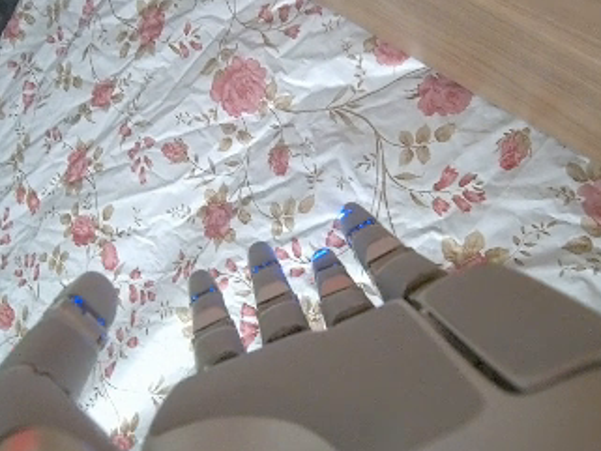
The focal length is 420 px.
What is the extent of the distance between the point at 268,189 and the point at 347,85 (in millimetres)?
161

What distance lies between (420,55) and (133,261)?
0.476 meters

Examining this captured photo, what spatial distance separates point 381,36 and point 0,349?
2.471 ft

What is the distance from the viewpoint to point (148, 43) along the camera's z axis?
0.648 meters

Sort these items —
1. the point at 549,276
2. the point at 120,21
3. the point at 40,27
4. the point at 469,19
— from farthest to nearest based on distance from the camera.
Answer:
1. the point at 40,27
2. the point at 120,21
3. the point at 549,276
4. the point at 469,19

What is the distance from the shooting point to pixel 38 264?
670 millimetres

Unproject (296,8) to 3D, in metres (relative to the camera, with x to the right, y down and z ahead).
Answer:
(-0.007, -0.272, 0.578)

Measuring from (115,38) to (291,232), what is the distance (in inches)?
16.91

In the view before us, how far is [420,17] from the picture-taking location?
1.410 ft

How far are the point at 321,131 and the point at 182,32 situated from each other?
0.270 m

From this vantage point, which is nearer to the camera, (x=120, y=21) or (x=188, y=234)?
(x=188, y=234)

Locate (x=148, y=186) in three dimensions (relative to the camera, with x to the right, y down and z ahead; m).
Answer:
(-0.231, -0.054, 0.622)

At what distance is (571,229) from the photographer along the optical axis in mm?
449

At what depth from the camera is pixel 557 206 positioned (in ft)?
1.501

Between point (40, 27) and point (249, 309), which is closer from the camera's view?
point (249, 309)

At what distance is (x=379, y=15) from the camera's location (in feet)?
1.587

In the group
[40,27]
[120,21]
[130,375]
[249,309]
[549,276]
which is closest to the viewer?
[549,276]

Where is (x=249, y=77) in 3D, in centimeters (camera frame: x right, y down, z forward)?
(-7.3, -19.1, 59.1)

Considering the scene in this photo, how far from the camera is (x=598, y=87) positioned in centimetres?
34.7

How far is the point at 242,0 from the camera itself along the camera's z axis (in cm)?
60.5

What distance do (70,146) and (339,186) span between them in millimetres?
468

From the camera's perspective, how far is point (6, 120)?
750 mm

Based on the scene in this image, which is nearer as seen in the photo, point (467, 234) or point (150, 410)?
point (467, 234)
